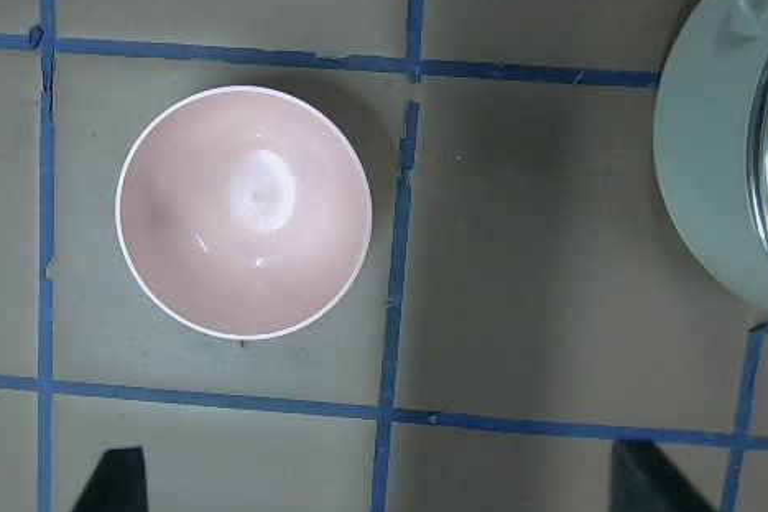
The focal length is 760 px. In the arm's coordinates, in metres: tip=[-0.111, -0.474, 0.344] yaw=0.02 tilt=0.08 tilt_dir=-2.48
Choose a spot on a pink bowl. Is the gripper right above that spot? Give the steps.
Pink bowl: at (245, 198)
Going straight down, the gripper lands at: (365, 214)
Error right in the picture ~ -0.079 m
Error up in the picture ~ 0.002 m
Picture right, in the arm's axes = (cos(yaw), sin(yaw)) = (cos(0.02), sin(0.02)) = (1.000, 0.020)
Picture up, in the arm's axes = (-sin(yaw), cos(yaw)) = (-0.020, 1.000)
Move = error right * picture right + error up * picture up = -0.079 * (1.000, 0.020) + 0.002 * (-0.020, 1.000) = (-0.079, 0.000) m
Goal = tip + move = (-0.111, -0.474) + (-0.079, 0.000) = (-0.190, -0.474) m
Distance to move = sqrt((-0.079)**2 + 0.000**2) = 0.079 m
Lined up (within 0.02 m)? 0.079 >= 0.02, so no
